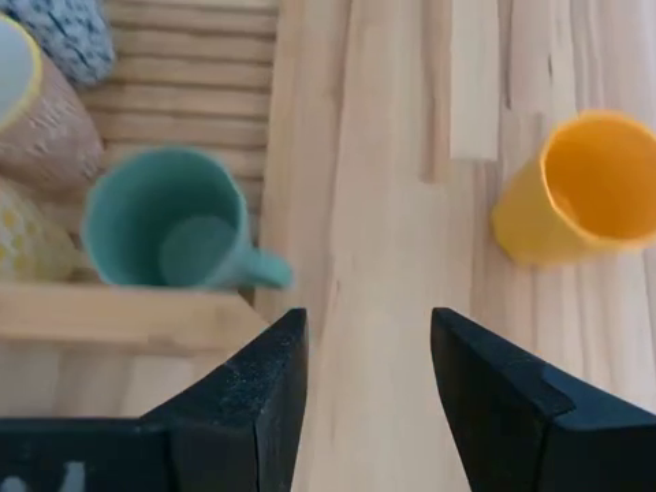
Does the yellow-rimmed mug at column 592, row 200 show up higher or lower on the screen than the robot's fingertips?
The yellow-rimmed mug at column 592, row 200 is higher in the image.
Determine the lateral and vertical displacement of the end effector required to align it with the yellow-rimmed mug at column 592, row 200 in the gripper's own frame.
The gripper should go 18.6 centimeters to the right and 2.7 centimeters down.
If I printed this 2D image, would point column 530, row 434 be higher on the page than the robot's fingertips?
No.
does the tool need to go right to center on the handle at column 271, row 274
no
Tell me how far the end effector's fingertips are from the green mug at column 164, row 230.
25.2 centimeters, roughly.
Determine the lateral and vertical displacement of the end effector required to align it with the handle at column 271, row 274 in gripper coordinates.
The sideways and vertical offset from the gripper's axis to the handle at column 271, row 274 is 4.5 centimeters to the left and 4.6 centimeters down.
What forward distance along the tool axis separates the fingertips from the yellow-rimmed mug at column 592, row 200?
It's 22.9 centimeters.
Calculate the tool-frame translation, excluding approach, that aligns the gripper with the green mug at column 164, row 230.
In the tool frame, pointing the fingers straight at the green mug at column 164, row 230 calls for a shift of 13.2 centimeters to the left and 4.4 centimeters down.
